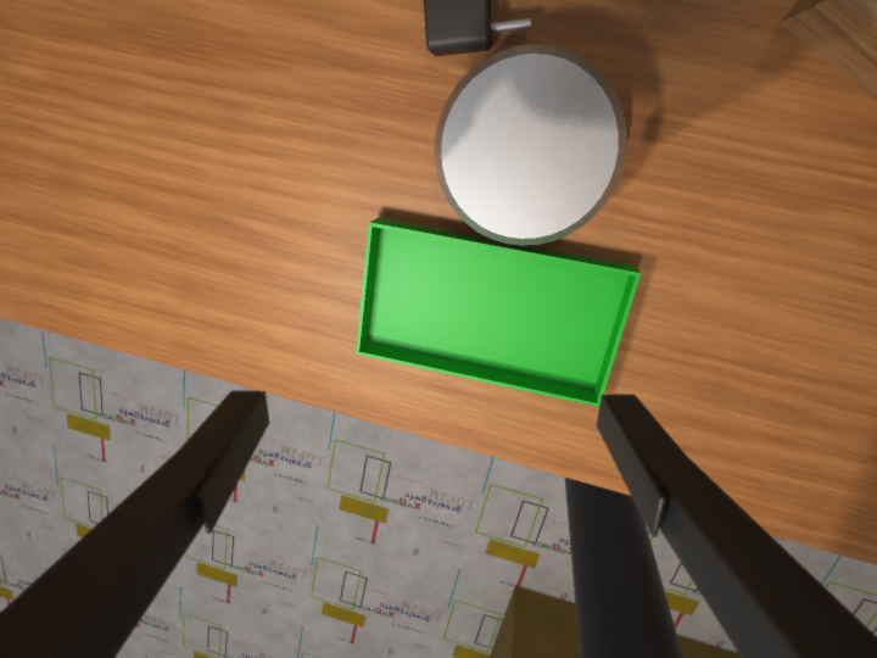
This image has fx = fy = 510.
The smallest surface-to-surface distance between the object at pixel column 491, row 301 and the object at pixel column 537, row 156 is 0.5 centimeters.
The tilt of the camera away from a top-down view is 23 deg.
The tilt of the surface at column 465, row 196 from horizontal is 0 deg.
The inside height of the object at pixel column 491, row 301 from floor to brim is 1.5 centimeters.
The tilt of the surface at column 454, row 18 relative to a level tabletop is 0 deg.
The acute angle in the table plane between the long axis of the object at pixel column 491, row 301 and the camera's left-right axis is 9 deg.
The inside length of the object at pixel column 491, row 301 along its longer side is 13.7 centimeters.
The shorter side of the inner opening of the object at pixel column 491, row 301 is 7.3 centimeters.
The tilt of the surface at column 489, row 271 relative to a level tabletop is 0 deg.
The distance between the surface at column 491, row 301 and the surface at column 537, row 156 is 8.7 centimeters.
